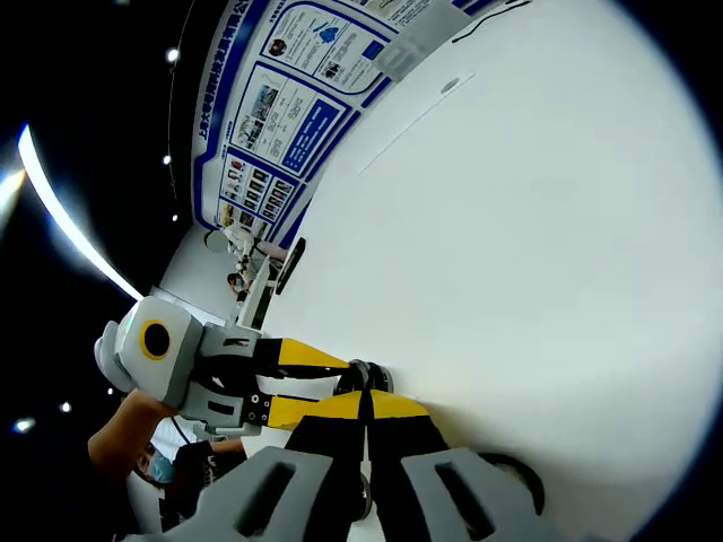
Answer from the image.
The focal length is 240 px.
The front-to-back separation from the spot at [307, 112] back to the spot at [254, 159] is 0.53m.
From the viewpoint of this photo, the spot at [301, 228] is 0.77m away.
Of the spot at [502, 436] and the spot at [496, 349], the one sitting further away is the spot at [496, 349].
